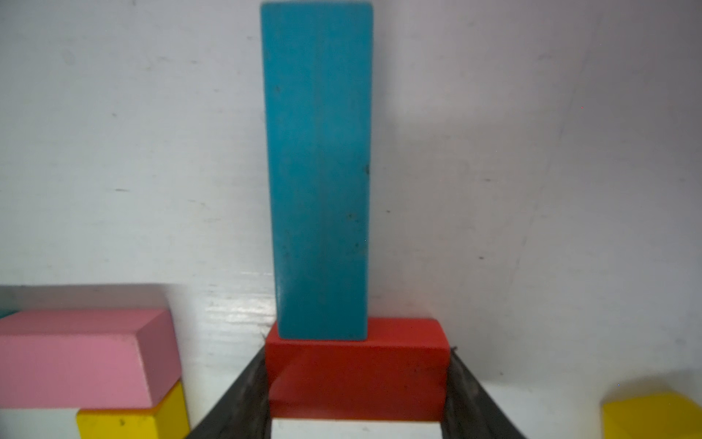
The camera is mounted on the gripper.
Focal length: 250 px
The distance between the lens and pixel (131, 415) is 0.086m.
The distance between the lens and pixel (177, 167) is 0.082m.
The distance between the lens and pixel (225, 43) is 0.074m.
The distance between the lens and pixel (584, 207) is 0.083m.
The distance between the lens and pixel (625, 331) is 0.091m.
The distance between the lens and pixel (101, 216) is 0.085m.
